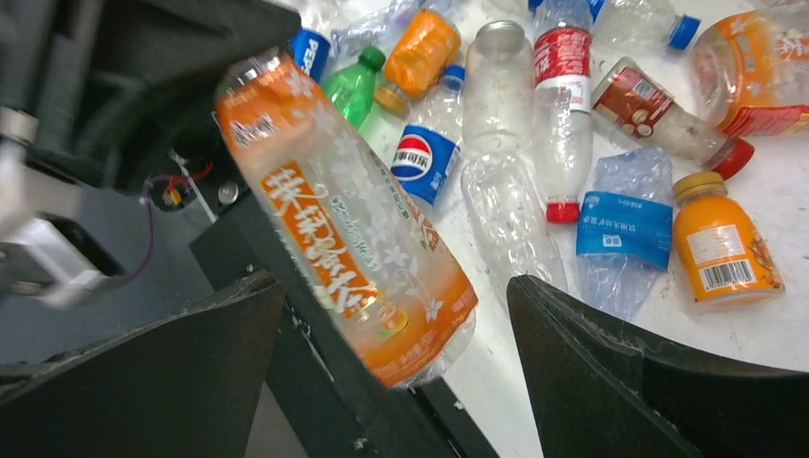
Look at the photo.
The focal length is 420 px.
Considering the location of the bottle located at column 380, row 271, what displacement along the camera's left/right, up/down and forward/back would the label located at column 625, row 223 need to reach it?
8.8 inches to the left, then 1.0 inches down, then 7.2 inches back
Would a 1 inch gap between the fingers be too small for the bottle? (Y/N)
Y
